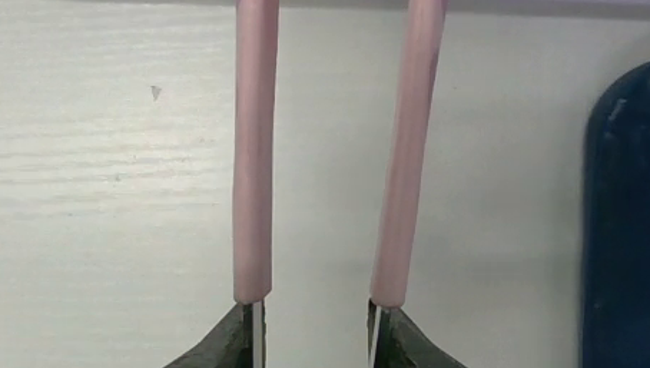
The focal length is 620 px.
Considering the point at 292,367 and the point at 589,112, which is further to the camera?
the point at 292,367

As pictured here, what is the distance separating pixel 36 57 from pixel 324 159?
0.090m

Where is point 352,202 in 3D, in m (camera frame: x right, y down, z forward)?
(0.009, 0.006, 0.199)

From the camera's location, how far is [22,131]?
0.191 m

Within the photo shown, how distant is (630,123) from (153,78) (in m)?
0.144

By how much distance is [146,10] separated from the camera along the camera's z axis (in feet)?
0.597

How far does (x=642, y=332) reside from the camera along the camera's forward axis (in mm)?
208

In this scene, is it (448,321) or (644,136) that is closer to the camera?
(644,136)

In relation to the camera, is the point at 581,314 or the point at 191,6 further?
the point at 581,314

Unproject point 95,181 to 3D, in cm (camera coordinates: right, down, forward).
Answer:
(-7.3, -0.1, 19.6)

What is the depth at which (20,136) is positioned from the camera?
192mm

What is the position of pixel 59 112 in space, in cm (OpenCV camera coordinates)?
(-8.1, -2.1, 19.0)

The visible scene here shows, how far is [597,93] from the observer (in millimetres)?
190

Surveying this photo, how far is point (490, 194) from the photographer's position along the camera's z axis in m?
0.198

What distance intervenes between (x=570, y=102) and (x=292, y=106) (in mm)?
84

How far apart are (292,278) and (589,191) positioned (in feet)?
0.324

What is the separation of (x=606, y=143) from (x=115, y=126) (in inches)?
5.91

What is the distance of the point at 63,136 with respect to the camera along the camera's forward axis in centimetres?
19.2

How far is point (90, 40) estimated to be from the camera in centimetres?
18.4

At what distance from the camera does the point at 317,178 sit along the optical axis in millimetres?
196
